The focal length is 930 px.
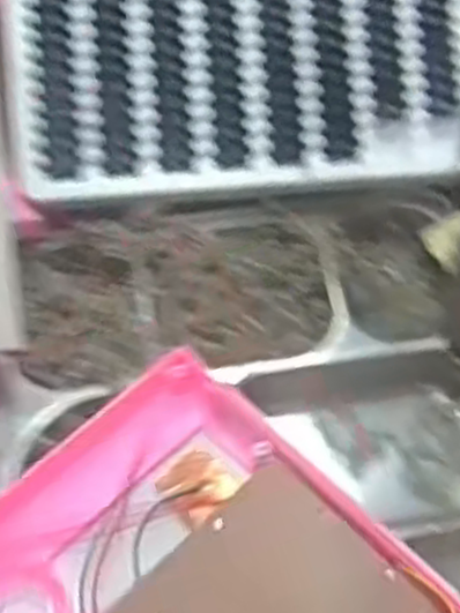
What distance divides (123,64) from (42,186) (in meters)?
0.089

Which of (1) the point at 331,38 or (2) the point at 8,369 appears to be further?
(1) the point at 331,38

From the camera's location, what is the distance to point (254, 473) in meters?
0.295

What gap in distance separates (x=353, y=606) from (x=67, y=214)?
1.069 ft

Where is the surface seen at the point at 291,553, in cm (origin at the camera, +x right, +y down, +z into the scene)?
(1.9, 7.6, 28.5)

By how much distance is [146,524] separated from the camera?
295 mm

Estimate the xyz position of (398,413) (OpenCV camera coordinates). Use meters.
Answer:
(0.096, 0.061, 0.524)

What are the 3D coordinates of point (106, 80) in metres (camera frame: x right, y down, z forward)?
(-0.073, -0.134, 0.553)

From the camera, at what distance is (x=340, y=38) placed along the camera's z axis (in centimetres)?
56.4

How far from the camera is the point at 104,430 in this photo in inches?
11.92

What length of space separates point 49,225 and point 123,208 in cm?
4.4

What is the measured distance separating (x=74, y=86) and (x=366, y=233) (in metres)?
0.199

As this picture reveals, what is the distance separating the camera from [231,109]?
556 mm

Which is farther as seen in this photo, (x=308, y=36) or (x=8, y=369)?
(x=308, y=36)

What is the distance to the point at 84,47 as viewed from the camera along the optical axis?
55.3 centimetres

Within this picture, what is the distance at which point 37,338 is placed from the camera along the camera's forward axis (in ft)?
1.702

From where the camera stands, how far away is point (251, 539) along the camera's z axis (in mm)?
285

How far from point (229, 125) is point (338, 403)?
177mm

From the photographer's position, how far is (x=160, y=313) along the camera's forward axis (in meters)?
0.535

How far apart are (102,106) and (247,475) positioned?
318 mm
